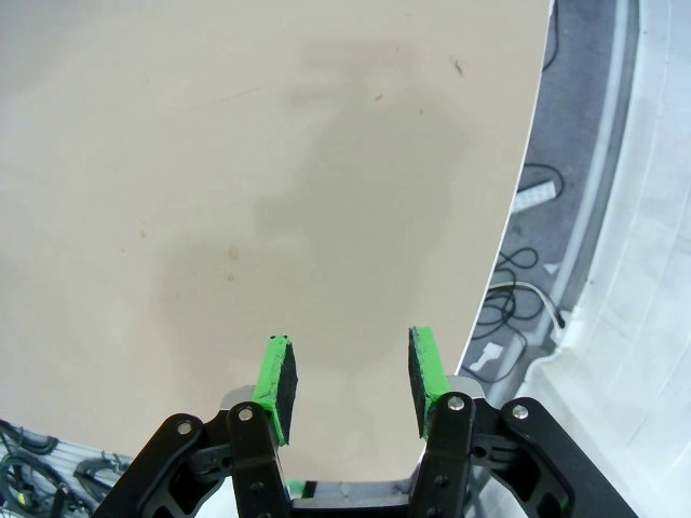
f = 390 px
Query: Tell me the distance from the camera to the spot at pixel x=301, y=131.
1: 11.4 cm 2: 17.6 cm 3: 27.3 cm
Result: 3: 27.3 cm
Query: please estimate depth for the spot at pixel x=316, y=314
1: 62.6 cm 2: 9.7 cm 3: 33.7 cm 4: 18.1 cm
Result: 3: 33.7 cm
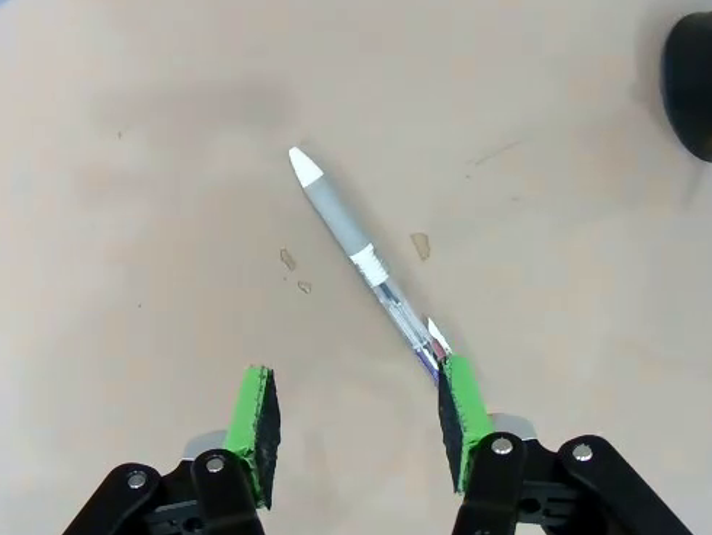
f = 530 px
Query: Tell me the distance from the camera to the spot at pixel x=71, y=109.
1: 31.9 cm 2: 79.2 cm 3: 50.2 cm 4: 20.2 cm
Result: 4: 20.2 cm
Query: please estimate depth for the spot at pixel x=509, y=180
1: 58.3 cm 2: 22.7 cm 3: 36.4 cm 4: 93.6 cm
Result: 2: 22.7 cm
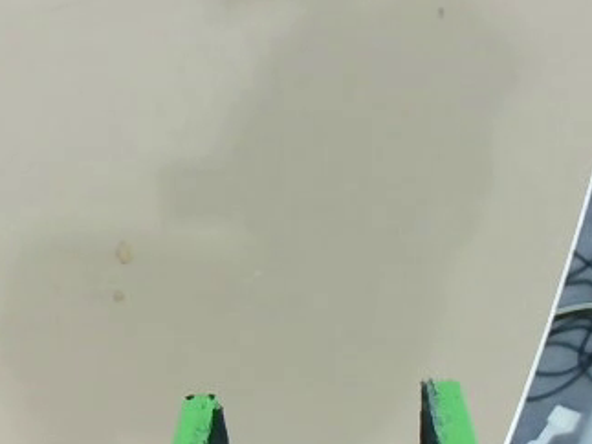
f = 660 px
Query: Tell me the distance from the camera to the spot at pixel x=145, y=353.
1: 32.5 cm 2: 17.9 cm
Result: 1: 32.5 cm
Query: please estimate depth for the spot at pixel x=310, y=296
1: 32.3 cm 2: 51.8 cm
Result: 1: 32.3 cm
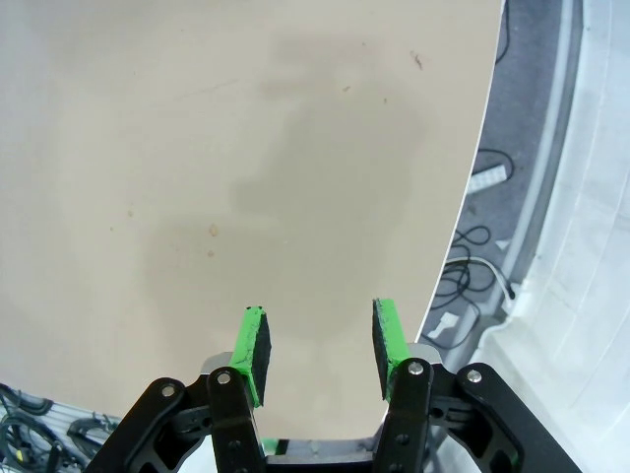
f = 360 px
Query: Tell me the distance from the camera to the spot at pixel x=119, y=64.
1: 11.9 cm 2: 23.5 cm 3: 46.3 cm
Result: 2: 23.5 cm
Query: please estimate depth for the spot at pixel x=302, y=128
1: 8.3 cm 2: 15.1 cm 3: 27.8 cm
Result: 3: 27.8 cm
